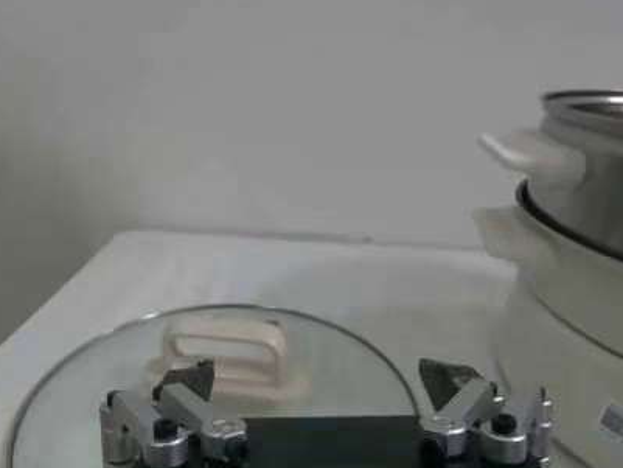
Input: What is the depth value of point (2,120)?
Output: 630 mm
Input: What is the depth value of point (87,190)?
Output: 660 mm
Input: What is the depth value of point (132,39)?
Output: 592 mm
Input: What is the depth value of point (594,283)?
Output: 301 mm
